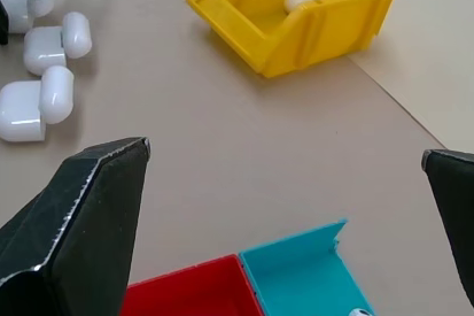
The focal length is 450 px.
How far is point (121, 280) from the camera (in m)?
0.079
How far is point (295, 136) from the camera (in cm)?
34.8
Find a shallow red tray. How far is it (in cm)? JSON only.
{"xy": [209, 295], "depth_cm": 23.9}
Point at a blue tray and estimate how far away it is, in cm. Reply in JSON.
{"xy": [301, 278], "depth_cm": 26.1}
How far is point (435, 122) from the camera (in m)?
0.392
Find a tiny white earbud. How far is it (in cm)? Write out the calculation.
Location: (48, 44)
Edges: (23, 58), (89, 29)
Size in the image = √((89 - 23)² + (58 - 29)²) = 72 px
Real size ≈ 5.3 cm
Distance from the camera = focal length × real size / size in the image = 450 × 5.3 / 72 = 33.1 cm
